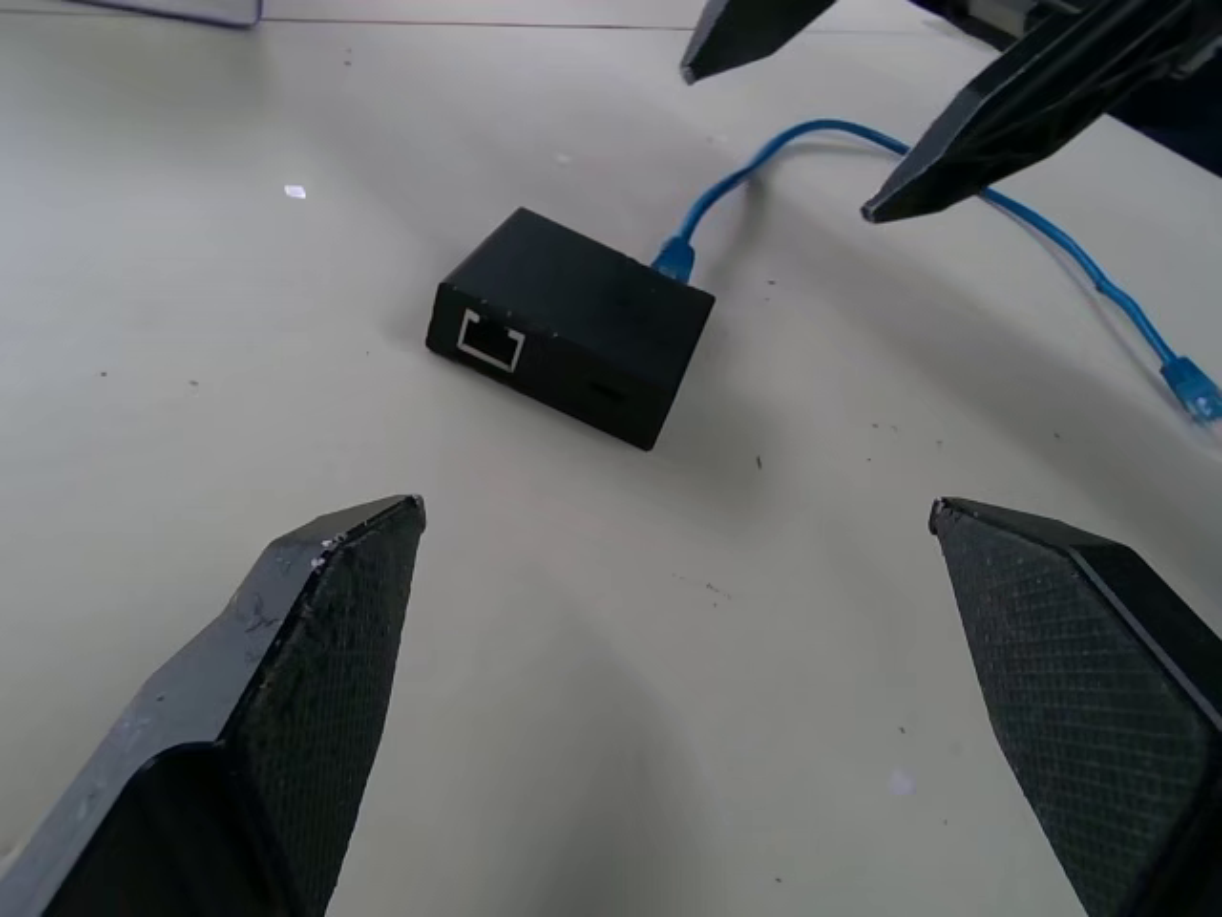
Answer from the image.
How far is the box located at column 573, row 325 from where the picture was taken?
16.5 cm

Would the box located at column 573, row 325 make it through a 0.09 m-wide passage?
yes

